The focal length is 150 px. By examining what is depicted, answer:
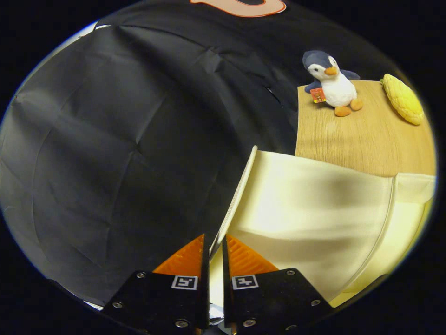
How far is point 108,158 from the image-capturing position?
38.8cm

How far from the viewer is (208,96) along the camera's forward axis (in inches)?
24.76

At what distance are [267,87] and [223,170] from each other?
55.3 centimetres

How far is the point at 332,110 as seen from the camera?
0.352m

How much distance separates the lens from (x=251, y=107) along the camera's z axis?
733mm

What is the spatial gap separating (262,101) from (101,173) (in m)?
0.802

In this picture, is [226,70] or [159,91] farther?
[226,70]

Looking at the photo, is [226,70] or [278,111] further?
[278,111]

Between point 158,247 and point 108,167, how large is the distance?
0.419 m

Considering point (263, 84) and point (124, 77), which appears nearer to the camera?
point (124, 77)

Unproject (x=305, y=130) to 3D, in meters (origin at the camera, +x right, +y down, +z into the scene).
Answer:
(0.260, -0.137, 0.421)

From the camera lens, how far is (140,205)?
0.466 metres

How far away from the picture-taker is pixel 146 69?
0.425 m

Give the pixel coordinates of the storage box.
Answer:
(412,204)

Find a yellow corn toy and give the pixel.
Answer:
[402, 98]

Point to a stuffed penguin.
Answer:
[332, 83]

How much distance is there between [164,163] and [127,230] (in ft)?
1.045

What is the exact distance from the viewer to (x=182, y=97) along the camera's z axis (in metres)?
0.546

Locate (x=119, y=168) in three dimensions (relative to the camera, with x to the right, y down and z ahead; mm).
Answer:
(-336, 1, 416)

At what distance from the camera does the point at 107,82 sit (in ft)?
1.117
